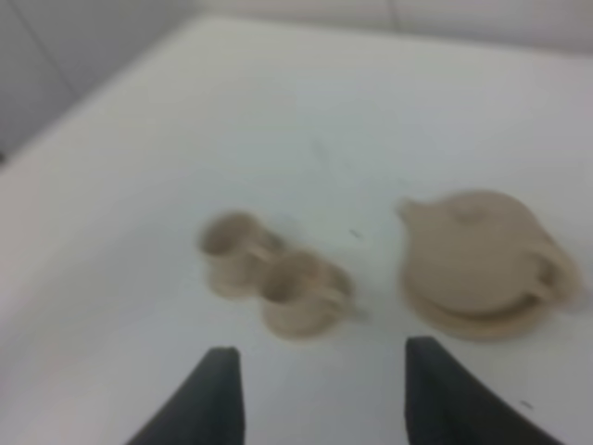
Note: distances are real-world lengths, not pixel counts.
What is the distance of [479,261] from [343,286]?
0.14 m

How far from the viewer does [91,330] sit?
20.44 inches

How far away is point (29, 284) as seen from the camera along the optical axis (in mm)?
599

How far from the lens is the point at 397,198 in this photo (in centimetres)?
50.1

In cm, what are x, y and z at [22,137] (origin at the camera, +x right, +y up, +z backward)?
(-84.9, 26.4, -175.3)

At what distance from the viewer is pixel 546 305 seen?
14.02 inches

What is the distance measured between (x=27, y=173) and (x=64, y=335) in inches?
13.08

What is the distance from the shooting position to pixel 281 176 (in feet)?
1.90

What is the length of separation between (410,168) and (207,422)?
45.8cm

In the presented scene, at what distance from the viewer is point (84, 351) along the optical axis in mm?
503

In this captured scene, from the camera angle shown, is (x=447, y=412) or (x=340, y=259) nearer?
(x=447, y=412)

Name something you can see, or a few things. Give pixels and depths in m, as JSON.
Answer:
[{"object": "brown teapot", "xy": [473, 250], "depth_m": 0.346}]

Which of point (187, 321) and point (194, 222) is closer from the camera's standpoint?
point (187, 321)

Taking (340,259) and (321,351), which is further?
(340,259)

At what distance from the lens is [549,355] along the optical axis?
36.1cm

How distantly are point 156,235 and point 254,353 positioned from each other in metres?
0.20

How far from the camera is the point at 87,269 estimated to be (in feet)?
1.91

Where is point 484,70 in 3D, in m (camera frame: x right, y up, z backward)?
(0.189, 0.156, -0.580)
